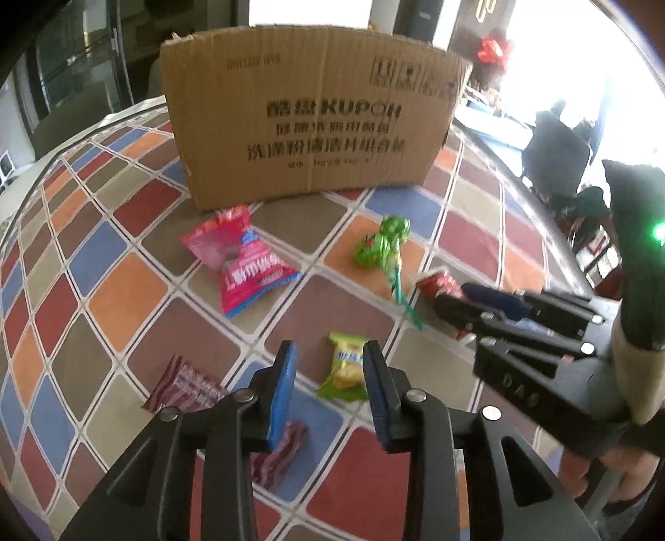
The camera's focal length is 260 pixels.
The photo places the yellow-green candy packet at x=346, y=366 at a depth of 0.138 meters.
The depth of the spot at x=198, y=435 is 0.060 meters.
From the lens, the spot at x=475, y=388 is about 0.150 meters away.
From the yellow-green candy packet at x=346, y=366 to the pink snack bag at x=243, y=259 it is 0.090 meters.
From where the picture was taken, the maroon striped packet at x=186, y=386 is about 0.125 meters away.
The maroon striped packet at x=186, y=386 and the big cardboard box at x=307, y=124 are 0.188 meters apart.
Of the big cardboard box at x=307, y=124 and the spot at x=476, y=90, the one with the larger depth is the spot at x=476, y=90.
